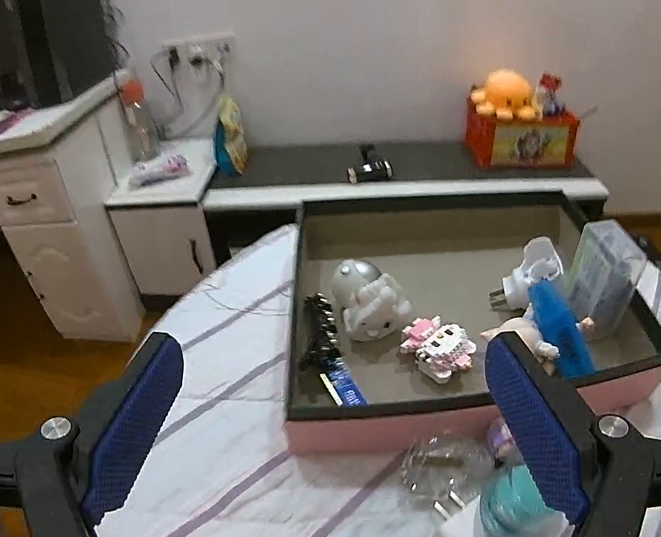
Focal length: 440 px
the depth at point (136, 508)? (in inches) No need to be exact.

9 in

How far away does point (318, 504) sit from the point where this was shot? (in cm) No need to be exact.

25 cm

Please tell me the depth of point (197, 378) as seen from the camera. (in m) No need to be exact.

0.33 m

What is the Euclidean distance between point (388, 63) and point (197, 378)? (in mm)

1176 mm

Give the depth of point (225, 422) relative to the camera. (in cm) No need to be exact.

30 cm

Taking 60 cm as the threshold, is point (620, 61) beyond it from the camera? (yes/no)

yes

